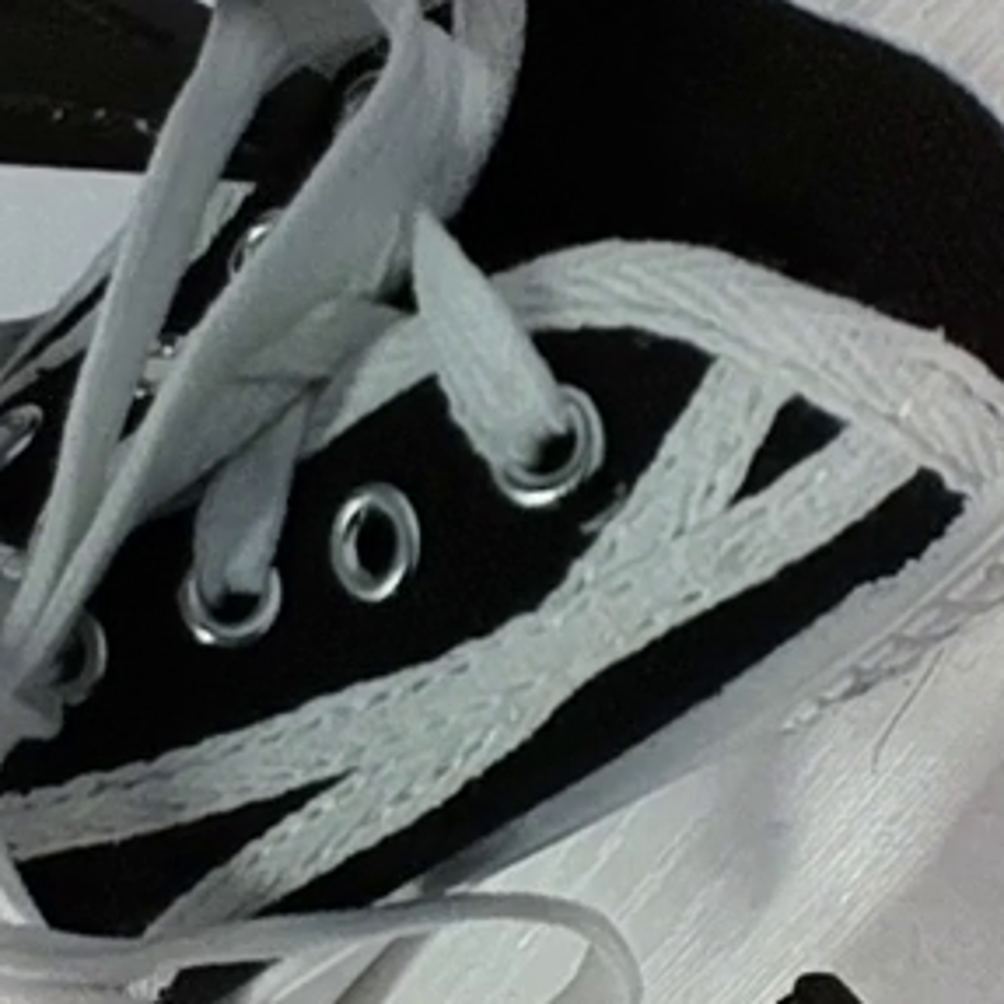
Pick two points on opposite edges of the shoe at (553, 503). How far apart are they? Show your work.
True size: about 6.6 cm
Edge pixels: (165, 131), (779, 719)
Apparent size = sqrt((779 - 165)^2 + (719 - 131)^2) = 850 px
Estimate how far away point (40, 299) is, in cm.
21.8
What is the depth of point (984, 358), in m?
0.072
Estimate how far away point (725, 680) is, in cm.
8.4
